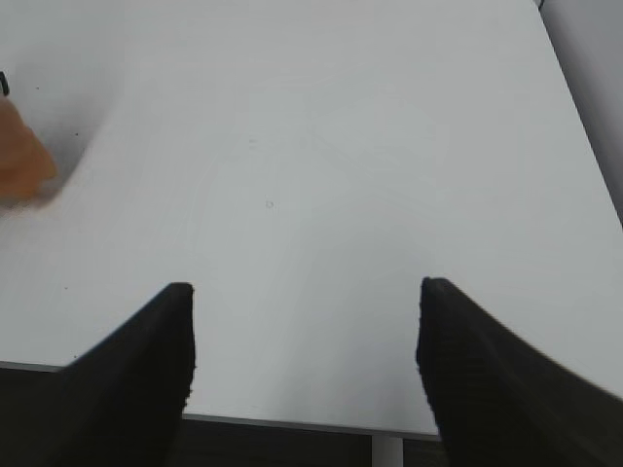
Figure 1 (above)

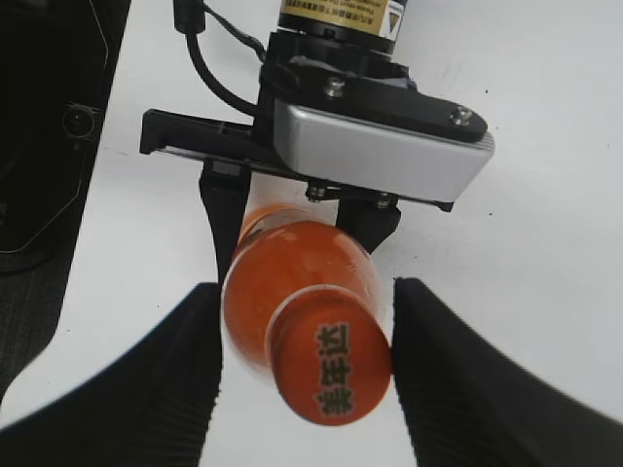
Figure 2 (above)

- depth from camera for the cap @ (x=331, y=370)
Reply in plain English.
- By my estimate, the cap @ (x=331, y=370) is 11.8 cm from the camera.
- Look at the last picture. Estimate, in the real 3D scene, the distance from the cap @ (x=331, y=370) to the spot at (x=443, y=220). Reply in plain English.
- Between the cap @ (x=331, y=370) and the spot at (x=443, y=220), the distance is 27.7 cm.
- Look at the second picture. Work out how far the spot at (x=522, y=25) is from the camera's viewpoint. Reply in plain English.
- Measured from the camera, the spot at (x=522, y=25) is 38.1 cm away.
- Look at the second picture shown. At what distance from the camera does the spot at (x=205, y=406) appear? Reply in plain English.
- The image puts the spot at (x=205, y=406) at a depth of 10.5 cm.
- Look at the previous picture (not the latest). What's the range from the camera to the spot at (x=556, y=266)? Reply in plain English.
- The depth of the spot at (x=556, y=266) is 39.4 cm.
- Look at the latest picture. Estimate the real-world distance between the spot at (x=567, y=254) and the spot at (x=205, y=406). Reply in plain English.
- The spot at (x=205, y=406) lies at a distance from the spot at (x=567, y=254) of about 37.2 cm.
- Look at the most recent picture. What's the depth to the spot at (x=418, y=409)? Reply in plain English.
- The distance between the camera and the spot at (x=418, y=409) comes out to 10.0 cm.
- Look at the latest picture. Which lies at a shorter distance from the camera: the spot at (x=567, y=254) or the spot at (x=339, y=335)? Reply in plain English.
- Between the spot at (x=567, y=254) and the spot at (x=339, y=335), the one more in the foreground is the spot at (x=339, y=335).
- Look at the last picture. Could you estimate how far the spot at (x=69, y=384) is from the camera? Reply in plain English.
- The range from the camera to the spot at (x=69, y=384) is 33.9 cm.
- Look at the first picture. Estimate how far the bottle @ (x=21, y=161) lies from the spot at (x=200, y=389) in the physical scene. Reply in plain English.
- As the crow flies, the spot at (x=200, y=389) to the bottle @ (x=21, y=161) is 22.4 cm.
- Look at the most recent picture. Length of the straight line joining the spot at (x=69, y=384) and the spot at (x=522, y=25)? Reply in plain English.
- A straight line from the spot at (x=69, y=384) to the spot at (x=522, y=25) would be 43.3 cm long.
